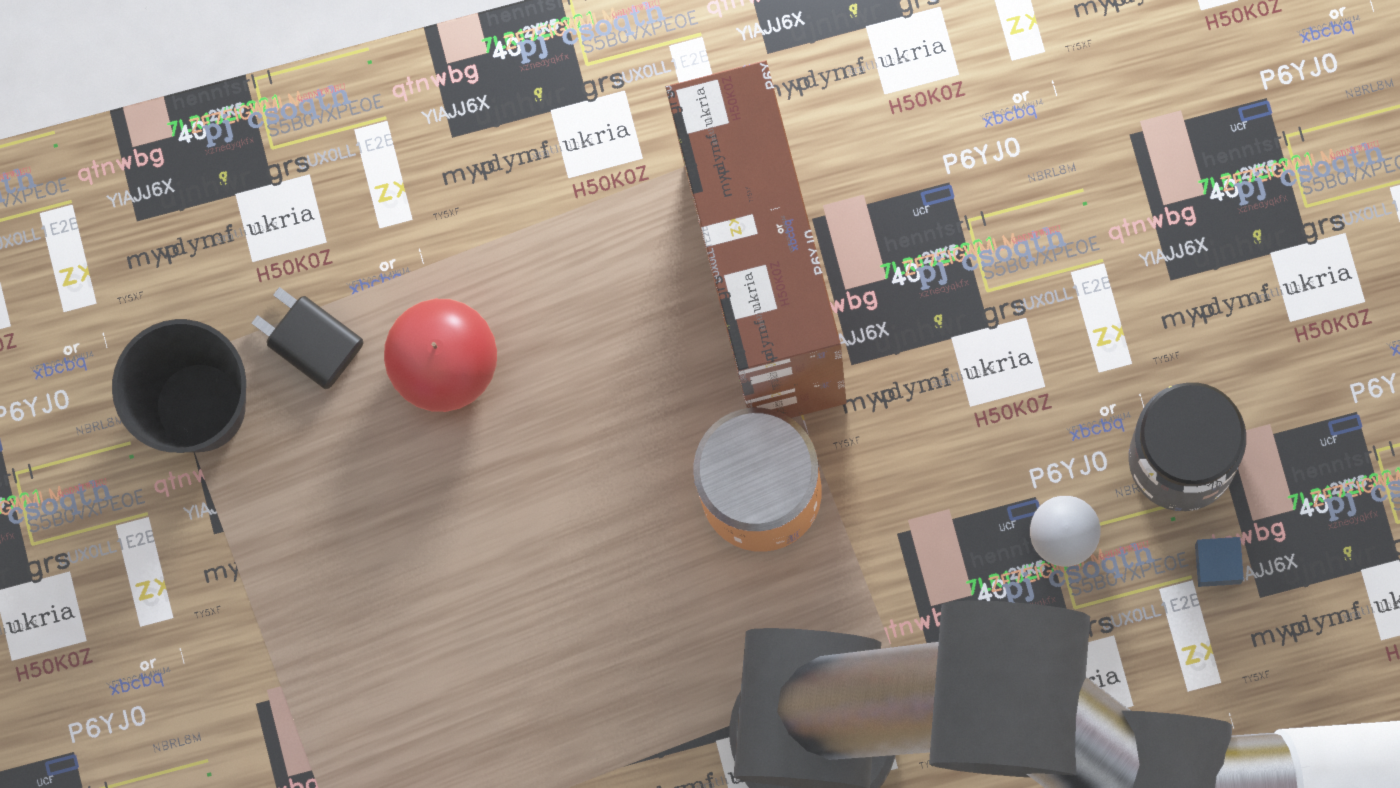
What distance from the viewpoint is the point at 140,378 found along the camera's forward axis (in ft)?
9.487

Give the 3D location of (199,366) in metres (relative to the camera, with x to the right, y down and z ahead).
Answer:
(-0.310, -0.017, 2.933)

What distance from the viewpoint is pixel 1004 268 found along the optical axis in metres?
2.924

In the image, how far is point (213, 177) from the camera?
295.5cm

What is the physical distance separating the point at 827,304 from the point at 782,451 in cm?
13.8

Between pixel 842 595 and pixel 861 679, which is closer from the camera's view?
pixel 861 679

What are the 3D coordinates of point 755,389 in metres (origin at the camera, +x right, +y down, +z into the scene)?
(0.032, -0.003, 2.773)

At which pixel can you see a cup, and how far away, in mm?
(180,387), 2931 mm

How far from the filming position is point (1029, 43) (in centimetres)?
294.5

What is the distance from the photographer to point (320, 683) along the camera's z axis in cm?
290.4

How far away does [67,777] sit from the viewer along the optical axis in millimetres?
2902

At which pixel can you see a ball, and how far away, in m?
(1065, 531), 2.855 m

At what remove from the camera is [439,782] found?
289.1 cm

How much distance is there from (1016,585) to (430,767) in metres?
0.374

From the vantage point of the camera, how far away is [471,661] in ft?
9.520

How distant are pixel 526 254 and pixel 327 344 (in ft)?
0.444

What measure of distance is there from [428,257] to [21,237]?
25.5 cm

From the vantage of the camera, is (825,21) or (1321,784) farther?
(825,21)
